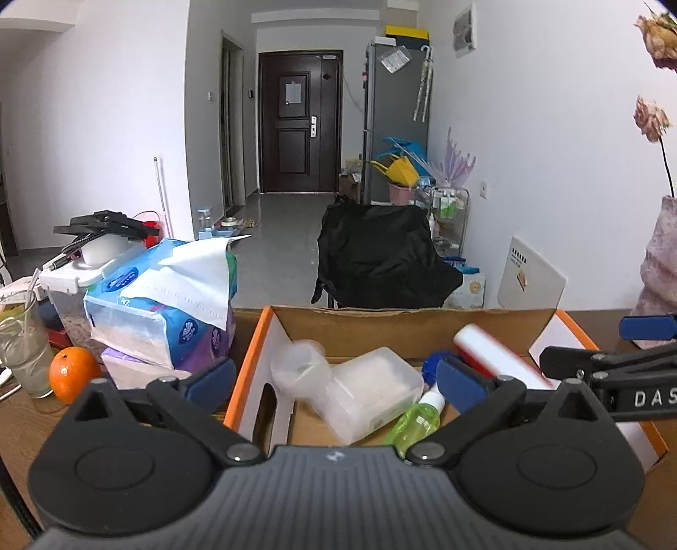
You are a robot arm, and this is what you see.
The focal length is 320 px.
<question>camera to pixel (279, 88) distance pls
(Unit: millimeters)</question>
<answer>3775 mm</answer>
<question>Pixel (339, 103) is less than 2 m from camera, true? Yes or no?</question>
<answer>no</answer>
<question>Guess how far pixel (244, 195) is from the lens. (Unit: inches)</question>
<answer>146.9 in</answer>
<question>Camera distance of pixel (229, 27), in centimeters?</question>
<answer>244.2 cm</answer>
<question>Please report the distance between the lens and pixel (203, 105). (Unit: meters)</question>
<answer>2.327 m</answer>
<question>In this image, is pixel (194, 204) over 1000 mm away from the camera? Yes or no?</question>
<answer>yes</answer>
